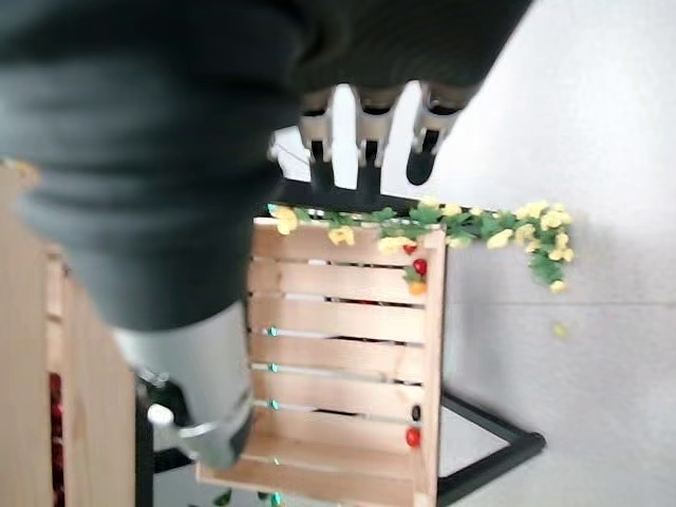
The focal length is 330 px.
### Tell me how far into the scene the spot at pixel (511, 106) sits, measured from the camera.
840 mm.

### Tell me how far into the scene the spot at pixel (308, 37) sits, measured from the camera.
61 mm.

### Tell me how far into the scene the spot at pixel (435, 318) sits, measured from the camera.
502 mm.

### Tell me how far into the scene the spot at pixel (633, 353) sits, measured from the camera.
570 mm.

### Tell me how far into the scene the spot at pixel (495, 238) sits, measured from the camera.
523 mm.

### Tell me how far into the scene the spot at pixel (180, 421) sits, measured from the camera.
88 mm.

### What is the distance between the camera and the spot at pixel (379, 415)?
606 mm.

